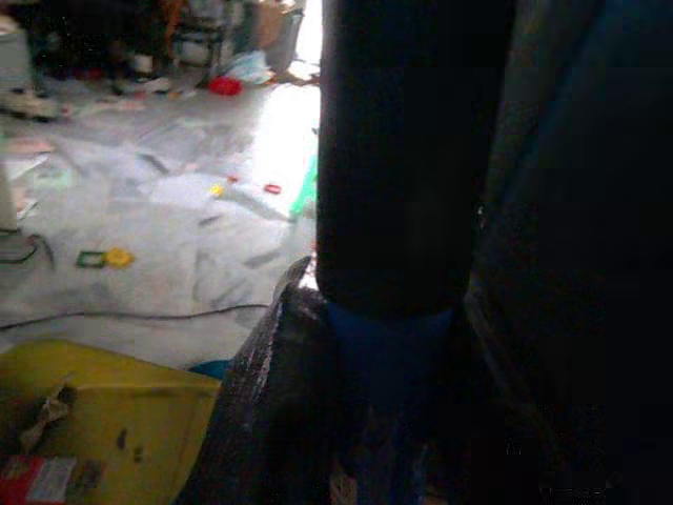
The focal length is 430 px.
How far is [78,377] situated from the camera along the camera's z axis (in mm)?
526

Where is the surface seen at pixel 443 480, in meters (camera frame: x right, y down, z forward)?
(0.017, 0.037, 0.068)

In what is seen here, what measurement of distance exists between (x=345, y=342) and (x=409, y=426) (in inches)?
0.76

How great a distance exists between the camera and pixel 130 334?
1.028 metres

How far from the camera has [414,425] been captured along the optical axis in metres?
0.072

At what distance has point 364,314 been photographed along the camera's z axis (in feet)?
0.210

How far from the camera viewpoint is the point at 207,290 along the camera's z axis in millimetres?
1216

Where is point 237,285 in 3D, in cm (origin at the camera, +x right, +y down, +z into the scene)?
(-29.0, 11.1, 126.0)

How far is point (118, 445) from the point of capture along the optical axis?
503 millimetres

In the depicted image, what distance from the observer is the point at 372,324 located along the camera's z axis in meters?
0.064

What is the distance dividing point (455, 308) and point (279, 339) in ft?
0.090

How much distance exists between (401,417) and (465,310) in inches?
0.81

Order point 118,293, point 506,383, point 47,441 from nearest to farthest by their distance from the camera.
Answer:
1. point 506,383
2. point 47,441
3. point 118,293

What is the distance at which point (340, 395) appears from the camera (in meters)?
0.069

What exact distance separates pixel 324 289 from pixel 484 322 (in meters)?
0.025

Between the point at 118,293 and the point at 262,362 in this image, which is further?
the point at 118,293

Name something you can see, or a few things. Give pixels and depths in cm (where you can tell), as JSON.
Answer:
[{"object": "dustpan", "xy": [116, 421]}, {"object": "blue handle", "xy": [390, 369], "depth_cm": 6.7}]

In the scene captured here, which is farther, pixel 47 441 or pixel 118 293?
pixel 118 293
